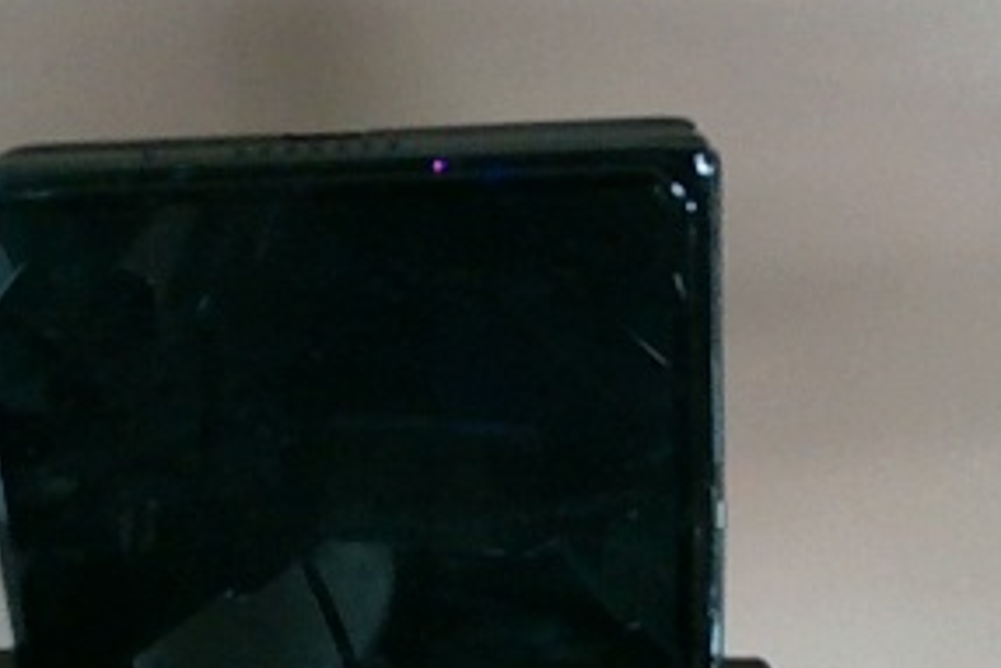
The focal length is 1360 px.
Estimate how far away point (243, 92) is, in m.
0.244
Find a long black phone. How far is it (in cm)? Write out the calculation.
Pixel: (351, 414)
Opposite edges: (5, 575), (715, 567)
Apparent size = √((715 − 5)² + (575 − 567)²) = 710 px
Physical size ≈ 7.1 cm
Distance = focal length × physical size ÷ apparent size = 1360 × 7.1 ÷ 710 = 13.6 cm
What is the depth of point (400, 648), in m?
0.136
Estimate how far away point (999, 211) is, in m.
0.304
